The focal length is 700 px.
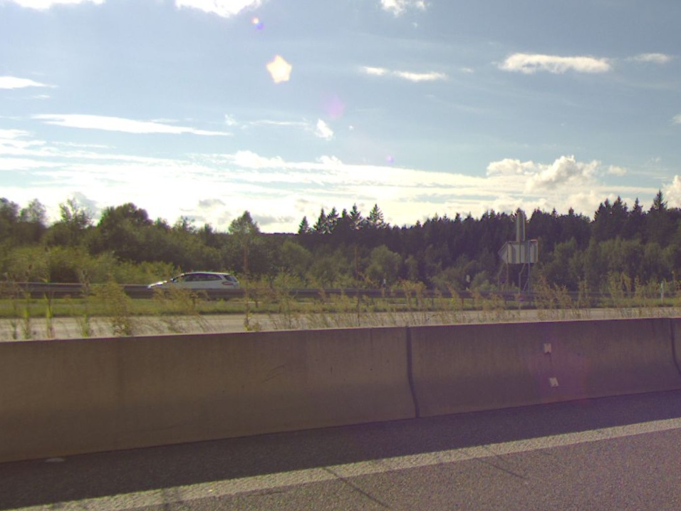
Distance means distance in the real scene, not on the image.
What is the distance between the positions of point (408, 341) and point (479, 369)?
82 cm

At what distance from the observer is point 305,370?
6410 millimetres

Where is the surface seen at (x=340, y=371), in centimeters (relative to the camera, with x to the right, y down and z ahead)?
(2, 102, 653)

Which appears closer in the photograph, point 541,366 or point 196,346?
point 196,346

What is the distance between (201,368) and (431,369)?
212 cm

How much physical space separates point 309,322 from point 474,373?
6.45 ft

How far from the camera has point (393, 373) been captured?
22.1 ft

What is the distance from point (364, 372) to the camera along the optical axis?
21.7ft

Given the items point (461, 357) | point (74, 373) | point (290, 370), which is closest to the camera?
point (74, 373)

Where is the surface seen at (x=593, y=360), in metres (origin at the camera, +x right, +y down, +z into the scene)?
(2.81, 1.14, 7.46)

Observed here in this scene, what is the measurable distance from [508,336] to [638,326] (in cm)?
186

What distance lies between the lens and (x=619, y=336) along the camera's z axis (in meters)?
7.65

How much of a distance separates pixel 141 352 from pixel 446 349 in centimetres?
275

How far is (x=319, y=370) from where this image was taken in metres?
6.42

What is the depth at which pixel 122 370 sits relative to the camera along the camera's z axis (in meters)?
5.95

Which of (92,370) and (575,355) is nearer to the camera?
(92,370)

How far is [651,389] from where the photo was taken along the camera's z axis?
7438mm

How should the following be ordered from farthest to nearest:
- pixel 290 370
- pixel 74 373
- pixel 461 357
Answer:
pixel 461 357, pixel 290 370, pixel 74 373

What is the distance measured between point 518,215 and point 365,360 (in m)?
25.7

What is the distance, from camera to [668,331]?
7908 millimetres

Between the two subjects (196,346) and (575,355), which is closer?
(196,346)

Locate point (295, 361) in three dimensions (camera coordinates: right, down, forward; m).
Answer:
(-0.37, 0.90, 6.42)

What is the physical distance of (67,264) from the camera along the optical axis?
169 ft
